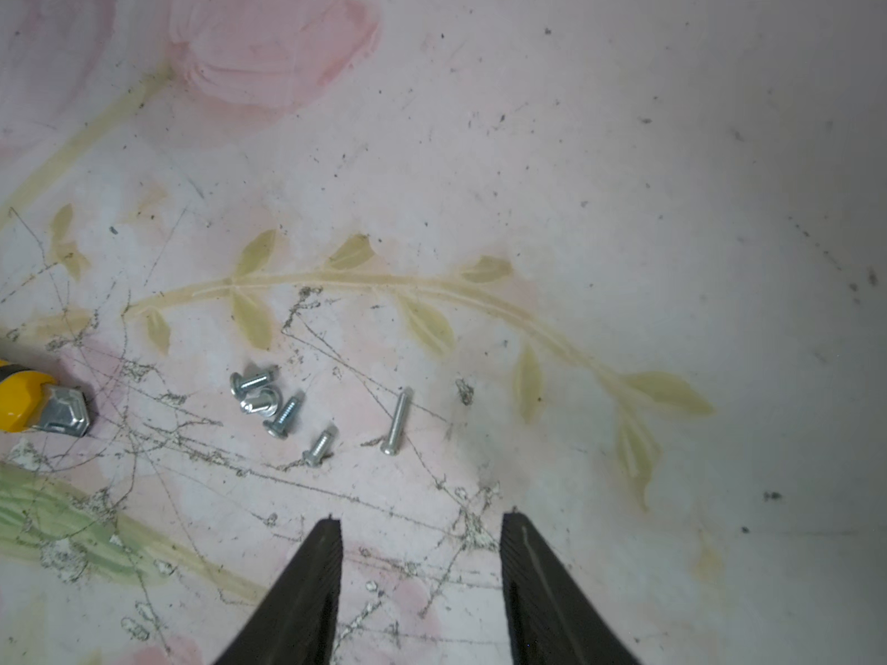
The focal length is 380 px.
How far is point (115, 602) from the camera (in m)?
0.173
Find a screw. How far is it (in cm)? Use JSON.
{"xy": [391, 445], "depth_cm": 15.0}
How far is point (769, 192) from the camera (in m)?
0.129
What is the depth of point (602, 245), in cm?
13.9
